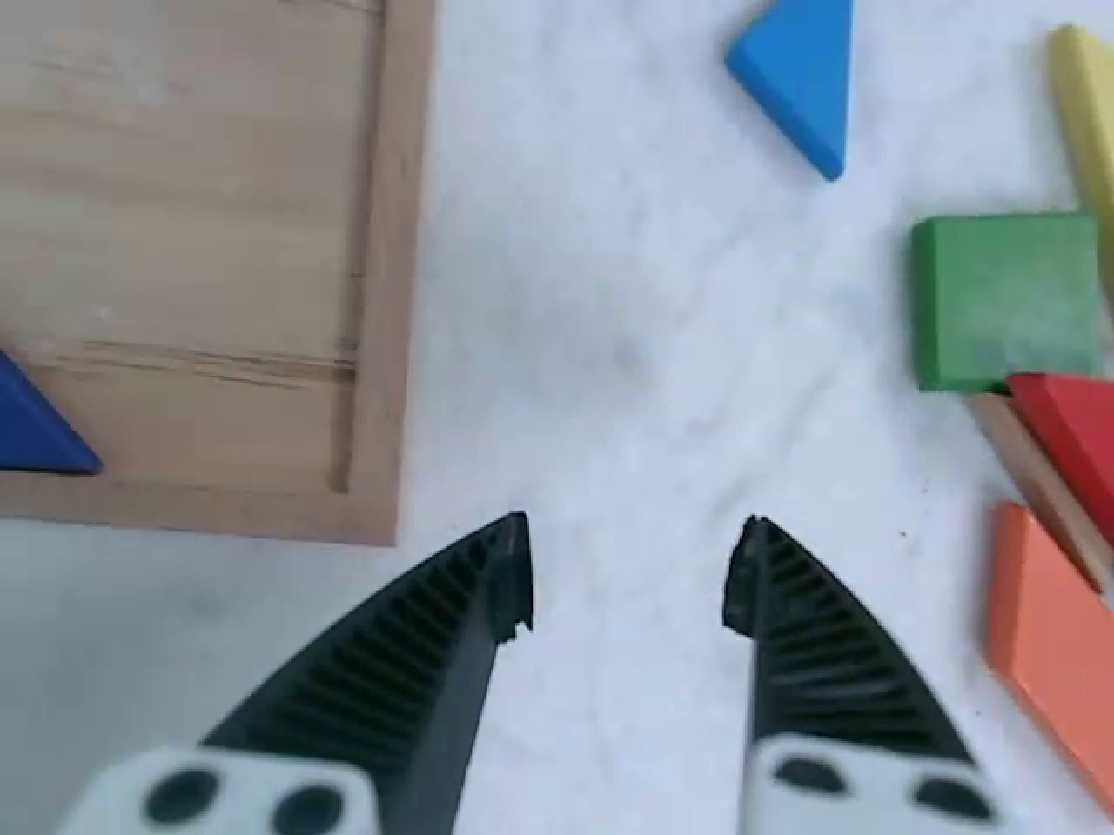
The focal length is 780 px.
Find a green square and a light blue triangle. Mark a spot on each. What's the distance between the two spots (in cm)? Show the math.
Green square: at (1005, 296), depth ≈ 15.8 cm
Light blue triangle: at (799, 79), depth ≈ 15.5 cm
Gap across the image ≈ 6.0 cm
Depth gap = 15.8 - 15.5 = 0.3 cm
Total distance = √(gap across the image² + depth gap²) = √(6.0² + 0.3²) = 6.0 cm
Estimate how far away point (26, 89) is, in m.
0.16
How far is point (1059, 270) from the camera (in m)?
0.16
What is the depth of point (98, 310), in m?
0.16
